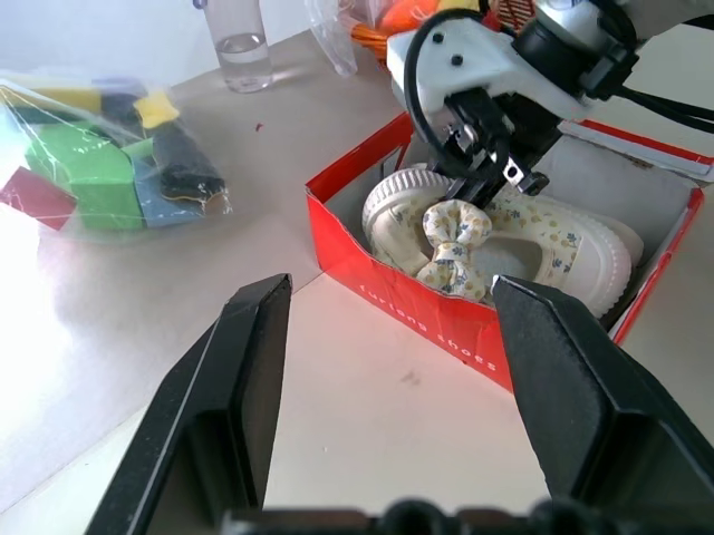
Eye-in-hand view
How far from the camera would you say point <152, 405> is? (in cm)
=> 6.4 centimeters
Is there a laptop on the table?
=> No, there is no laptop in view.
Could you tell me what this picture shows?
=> Between two black gripper fingers, a robot arm reaches into a red box of white shoes with floral fabric on a pale table, with a clear bag of colourful blocks and a clear container nearby.
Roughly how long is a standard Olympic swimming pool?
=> 50 metres.
